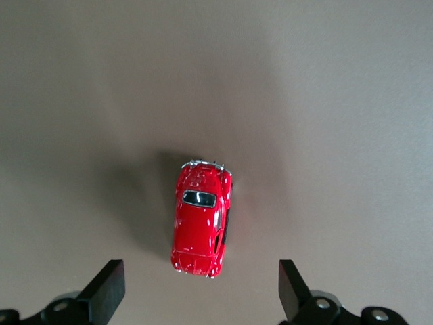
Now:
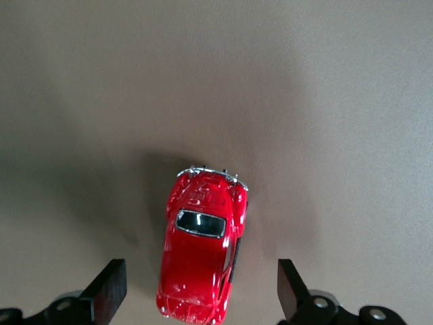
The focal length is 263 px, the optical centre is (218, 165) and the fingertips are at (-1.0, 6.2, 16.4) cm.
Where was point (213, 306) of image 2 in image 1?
[211, 257]
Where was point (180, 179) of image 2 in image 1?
[183, 169]
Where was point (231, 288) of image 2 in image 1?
[225, 249]
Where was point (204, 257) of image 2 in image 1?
[203, 222]
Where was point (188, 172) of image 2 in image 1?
[189, 165]
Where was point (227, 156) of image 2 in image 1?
[219, 150]
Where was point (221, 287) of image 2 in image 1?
[216, 243]
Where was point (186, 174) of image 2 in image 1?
[188, 166]
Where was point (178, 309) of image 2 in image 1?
[187, 262]
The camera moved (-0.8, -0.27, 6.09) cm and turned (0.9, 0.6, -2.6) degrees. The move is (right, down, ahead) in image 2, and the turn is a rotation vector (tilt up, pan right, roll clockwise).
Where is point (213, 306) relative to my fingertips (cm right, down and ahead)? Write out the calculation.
In image 1: (211, 257)
Lens distortion: small
Corrected for the turn = (211, 257) rotated by (-0.9, -0.6, 2.6) degrees = (204, 261)
Shift in y = 261 − 306 = -45 px
Pixels from centre = 261 − 165 = 96 px
Depth = (focal length × move down − pixels from centre × move ahead) ÷ shift = (263 × (-0.27) − 96 × 6.09) ÷ (-45) = (-71.01 − 584.64) ÷ (-45) = -655.65 ÷ (-45) = 14.6 cm
Right of the camera = (x − centre x) × depth ÷ focal length = (213 − 218) × 14.6 ÷ 263 = -0.3 cm
Down from the camera = (y − centre y) × depth ÷ focal length = (306 − 165) × 14.6 ÷ 263 = 7.8 cm
Offset = (right, down, depth) − fingertips = (-0.3, 7.8, 14.6) − (-1.0, 6.2, 16.4) = (0.7, 1.6, -1.8) cm
Would closing now pinch that exact spot? maybe
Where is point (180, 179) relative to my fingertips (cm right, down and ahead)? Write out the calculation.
In image 1: (183, 169)
Lens distortion: small
Corrected for the turn = (183, 169) rotated by (-0.9, -0.6, 2.6) degrees = (180, 171)
Shift in y = 171 − 179 = -8 px, too small to triangulate
Estimated depth ≈ 14.8 cm
Right of the camera = (x − centre x) × depth ÷ focal length = (180 − 218) × 14.8 ÷ 263 = -2.1 cm
Down from the camera = (y − centre y) × depth ÷ focal length = (179 − 165) × 14.8 ÷ 263 = 0.8 cm
Offset = (right, down, depth) − fingertips = (-2.1, 0.8, 14.8) − (-1.0, 6.2, 16.4) = (-1.1, -5.4, -1.6) cm
Would closing now pinch that exact spot? no
